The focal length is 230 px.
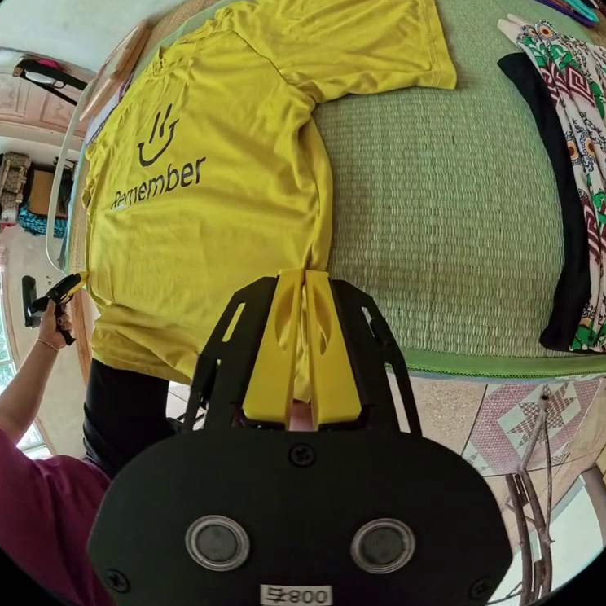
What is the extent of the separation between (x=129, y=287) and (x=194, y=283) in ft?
0.551

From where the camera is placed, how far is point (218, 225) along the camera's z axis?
0.720 ft

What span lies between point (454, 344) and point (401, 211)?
0.107m

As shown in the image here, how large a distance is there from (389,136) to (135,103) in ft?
1.917

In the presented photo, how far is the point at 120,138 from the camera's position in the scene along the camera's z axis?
0.332 m

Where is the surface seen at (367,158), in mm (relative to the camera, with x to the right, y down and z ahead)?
(54, -118, 160)

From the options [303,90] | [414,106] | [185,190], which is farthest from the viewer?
[185,190]

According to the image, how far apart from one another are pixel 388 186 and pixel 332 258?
0.073m

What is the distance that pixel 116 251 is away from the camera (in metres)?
0.329

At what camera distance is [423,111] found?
0.134 metres

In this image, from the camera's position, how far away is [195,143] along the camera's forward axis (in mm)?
232

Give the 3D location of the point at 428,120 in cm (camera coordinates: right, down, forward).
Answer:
(10.6, -14.8, 13.4)

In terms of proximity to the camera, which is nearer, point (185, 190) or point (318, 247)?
point (318, 247)

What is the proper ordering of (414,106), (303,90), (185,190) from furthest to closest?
(185,190) → (303,90) → (414,106)

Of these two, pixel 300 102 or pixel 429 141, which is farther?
pixel 300 102

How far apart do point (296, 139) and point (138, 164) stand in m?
0.333

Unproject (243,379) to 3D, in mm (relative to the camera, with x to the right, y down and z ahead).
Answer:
(-19, 24, 69)

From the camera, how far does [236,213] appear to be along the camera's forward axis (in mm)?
208

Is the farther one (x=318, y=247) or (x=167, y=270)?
(x=167, y=270)

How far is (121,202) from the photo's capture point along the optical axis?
324 mm

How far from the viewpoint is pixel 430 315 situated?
0.154 metres

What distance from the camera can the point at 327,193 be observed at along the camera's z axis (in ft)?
0.553

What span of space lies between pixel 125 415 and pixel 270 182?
1.410ft
